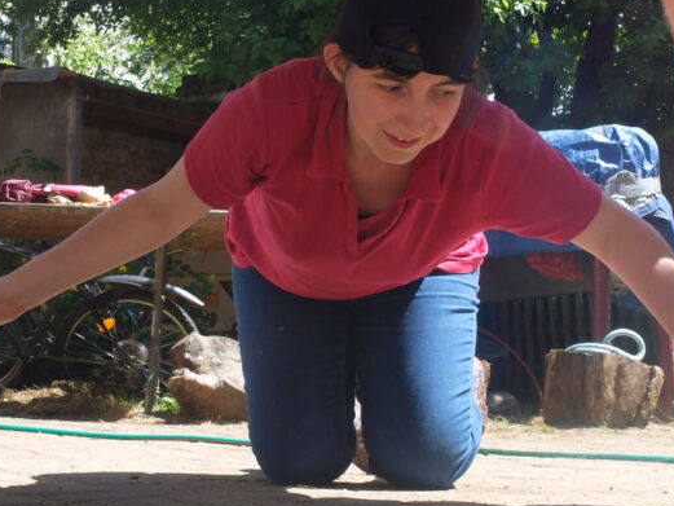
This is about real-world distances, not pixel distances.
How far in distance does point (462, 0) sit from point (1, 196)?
5863 mm

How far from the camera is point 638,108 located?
1416 cm

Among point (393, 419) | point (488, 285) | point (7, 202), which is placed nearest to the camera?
point (393, 419)

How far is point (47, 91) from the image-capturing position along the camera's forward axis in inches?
492

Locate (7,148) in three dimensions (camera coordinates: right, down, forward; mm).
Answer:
(-3250, -1029, 12655)

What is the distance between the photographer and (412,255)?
3027 mm

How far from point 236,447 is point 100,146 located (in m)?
9.04

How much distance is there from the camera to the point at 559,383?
8.06 m

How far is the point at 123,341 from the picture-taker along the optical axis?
27.3 feet

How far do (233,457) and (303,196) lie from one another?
168 centimetres

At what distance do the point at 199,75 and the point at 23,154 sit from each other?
106 inches

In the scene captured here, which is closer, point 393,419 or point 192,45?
point 393,419

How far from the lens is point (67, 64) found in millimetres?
37238

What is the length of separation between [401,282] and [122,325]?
5.63 metres

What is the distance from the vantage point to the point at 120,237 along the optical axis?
8.87 ft

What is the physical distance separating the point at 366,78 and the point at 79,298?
20.7ft

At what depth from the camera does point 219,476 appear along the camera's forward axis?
349 centimetres

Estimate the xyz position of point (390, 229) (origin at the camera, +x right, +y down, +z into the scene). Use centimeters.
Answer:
(12, -5, 289)

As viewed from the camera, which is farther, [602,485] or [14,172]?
[14,172]

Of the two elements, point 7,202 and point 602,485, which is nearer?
point 602,485

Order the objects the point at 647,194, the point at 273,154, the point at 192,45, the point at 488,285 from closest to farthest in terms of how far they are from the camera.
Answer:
the point at 273,154, the point at 647,194, the point at 488,285, the point at 192,45

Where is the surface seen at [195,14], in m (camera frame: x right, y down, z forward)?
(-1.41, -2.38, 12.84)

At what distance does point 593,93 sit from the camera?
14.1 metres
